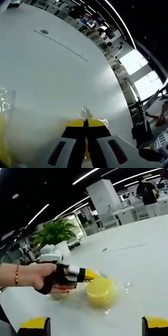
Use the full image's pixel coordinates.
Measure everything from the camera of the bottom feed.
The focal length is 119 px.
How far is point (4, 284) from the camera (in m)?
0.245
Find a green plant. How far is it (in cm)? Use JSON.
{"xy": [53, 232], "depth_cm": 86.1}
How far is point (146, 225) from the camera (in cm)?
79.0
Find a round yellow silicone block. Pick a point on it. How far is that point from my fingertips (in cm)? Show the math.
Where the fingertips would meet: at (105, 315), depth ≈ 12.8 cm
Round yellow silicone block: at (99, 291), depth ≈ 29.5 cm
Forward = object depth - fingertip depth = 29.5 - 12.8 = 16.7 cm
Right of the fingertips ≈ -0.1 cm
Down from the fingertips ≈ 0.7 cm
Distance = √(forward² + right² + down²) = √(16.7² + (-0.1)² + 0.7²) = 16.7 cm
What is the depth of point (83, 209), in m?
5.520
